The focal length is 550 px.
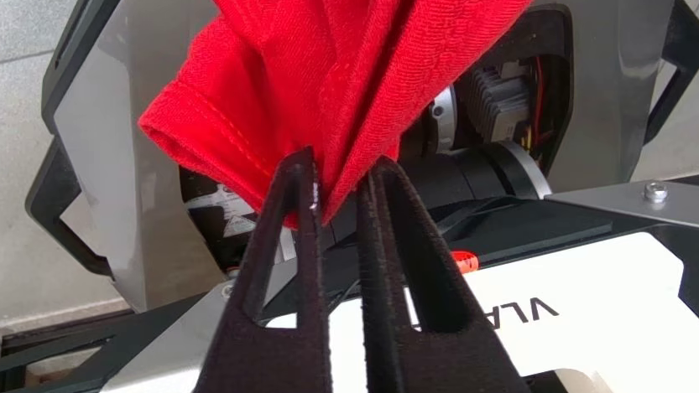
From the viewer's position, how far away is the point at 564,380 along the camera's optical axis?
0.779ft

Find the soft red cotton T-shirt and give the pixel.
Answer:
[355,8]

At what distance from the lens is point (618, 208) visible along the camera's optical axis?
291 millimetres

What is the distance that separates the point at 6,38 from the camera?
52.9 centimetres

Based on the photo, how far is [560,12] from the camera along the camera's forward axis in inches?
14.32

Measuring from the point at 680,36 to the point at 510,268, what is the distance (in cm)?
30.6

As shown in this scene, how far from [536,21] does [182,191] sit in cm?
28.0

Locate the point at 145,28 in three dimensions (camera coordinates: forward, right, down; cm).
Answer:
(28.0, -10.9, -9.0)

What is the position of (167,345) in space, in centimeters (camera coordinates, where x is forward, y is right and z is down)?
(24.2, -8.4, 6.8)

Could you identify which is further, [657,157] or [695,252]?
[657,157]

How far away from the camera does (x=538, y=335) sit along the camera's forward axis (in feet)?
0.777

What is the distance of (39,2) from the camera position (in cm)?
51.1

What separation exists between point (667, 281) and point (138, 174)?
0.322m

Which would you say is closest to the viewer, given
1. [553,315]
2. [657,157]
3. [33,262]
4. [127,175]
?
[553,315]

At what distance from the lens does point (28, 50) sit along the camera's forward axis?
1.806 ft

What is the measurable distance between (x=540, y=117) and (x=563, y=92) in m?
0.042

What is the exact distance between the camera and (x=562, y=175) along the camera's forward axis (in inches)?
20.29

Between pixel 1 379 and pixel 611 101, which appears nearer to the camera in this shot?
pixel 1 379
